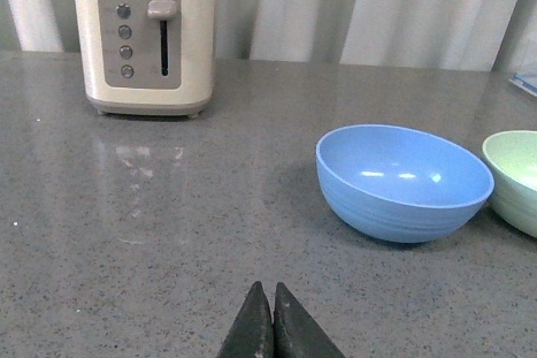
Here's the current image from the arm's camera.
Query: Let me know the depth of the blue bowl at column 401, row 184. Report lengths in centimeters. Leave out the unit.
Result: 40.7
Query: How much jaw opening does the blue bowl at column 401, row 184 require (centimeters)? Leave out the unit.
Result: 11.4
